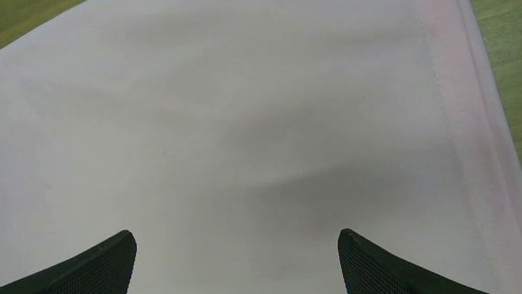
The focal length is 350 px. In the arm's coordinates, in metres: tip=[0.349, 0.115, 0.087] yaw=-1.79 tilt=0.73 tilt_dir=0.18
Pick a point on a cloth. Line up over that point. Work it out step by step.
Cloth: pixel (233, 118)
Where the gripper would land: (278, 200)
Offset right in the image ≈ -0.027 m
Offset up in the image ≈ 0.049 m
Image right, in the arm's axes = (cos(yaw), sin(yaw)) = (cos(-1.79), sin(-1.79)) = (-0.217, -0.976)
Image up, in the arm's axes = (-sin(yaw), cos(yaw)) = (0.976, -0.217)
Move = offset right · image right + offset up · image up = -0.027 · (-0.217, -0.976) + 0.049 · (0.976, -0.217) = (0.054, 0.016) m
Target = tip + move = (0.349, 0.115) + (0.054, 0.016) = (0.403, 0.131) m
Length of the move = √(0.054² + 0.016²) = 0.056 m
Lined up to begin with (within 0.02 m)? 0.056 ≥ 0.02, so no
